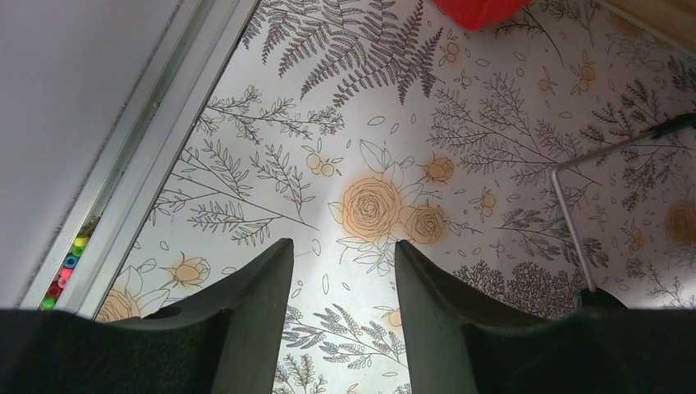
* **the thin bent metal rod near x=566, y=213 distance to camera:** 26.6 cm
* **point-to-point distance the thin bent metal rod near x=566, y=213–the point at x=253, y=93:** 24.1 cm
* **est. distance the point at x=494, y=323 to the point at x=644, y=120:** 31.8 cm
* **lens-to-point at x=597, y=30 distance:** 27.1 cm
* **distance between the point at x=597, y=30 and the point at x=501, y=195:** 15.3 cm
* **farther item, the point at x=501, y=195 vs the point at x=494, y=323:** the point at x=501, y=195
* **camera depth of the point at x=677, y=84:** 29.1 cm
